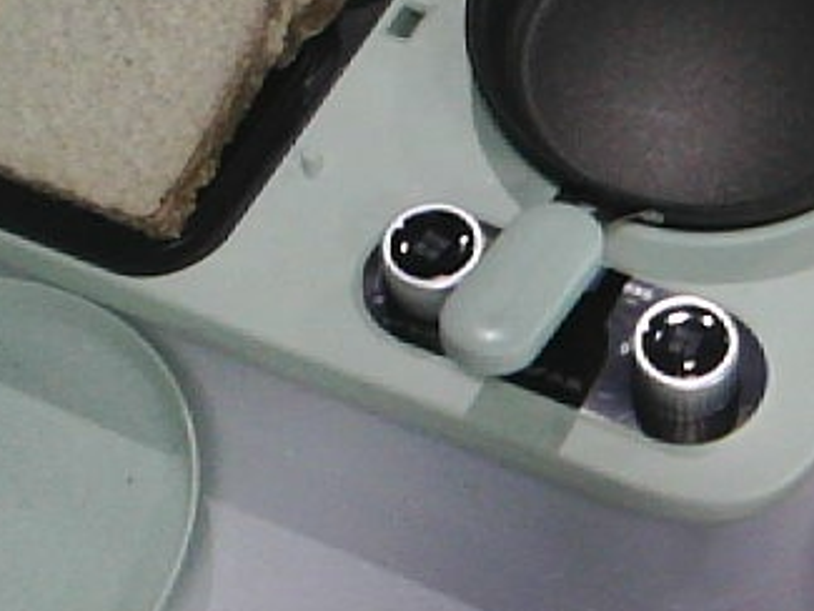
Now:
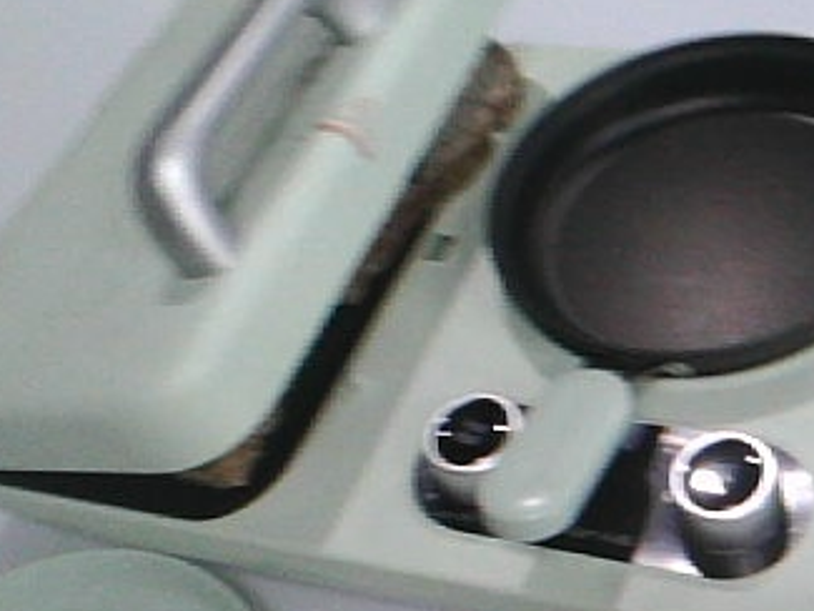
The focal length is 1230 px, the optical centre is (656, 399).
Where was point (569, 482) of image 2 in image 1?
[534, 323]
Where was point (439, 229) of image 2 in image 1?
[409, 1]
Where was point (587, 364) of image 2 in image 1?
[560, 195]
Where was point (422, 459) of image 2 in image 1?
[374, 260]
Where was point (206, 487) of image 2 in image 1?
[136, 243]
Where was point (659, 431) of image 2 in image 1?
[625, 281]
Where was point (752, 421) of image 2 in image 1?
[717, 286]
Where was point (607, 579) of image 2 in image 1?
[552, 421]
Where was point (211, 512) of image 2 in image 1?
[139, 268]
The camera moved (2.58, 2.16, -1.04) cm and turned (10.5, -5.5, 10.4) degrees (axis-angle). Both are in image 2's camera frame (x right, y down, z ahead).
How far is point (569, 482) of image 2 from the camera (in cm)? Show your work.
Match in image 1: (534, 323)
Lens distortion: small
Corrected for the turn = (534, 323) rotated by (-10.5, 5.5, -10.4) degrees = (661, 561)
Shift in x = 661 - 569 = 92 px
Pixels from centre = 661 - 656 = 5 px
Depth = (focal length × move right - pixels from centre × move ahead) / shift = (1230 × 2.58 - 5 × (-1.04)) / 92 = (3173.4 - (-5.2)) / 92 = 3178.6 / 92 = 34.5 cm
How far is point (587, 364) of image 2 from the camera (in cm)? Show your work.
Match in image 1: (560, 195)
Lens distortion: small
Corrected for the turn = (560, 195) rotated by (-10.5, 5.5, -10.4) degrees = (664, 431)
Shift in x = 664 - 587 = 77 px
Pixels from centre = 664 - 656 = 8 px
Depth = (focal length × move right - pixels from centre × move ahead) / shift = (1230 × 2.58 - 8 × (-1.04)) / 77 = (3173.4 - (-8.32)) / 77 = 3181.72 / 77 = 41.3 cm
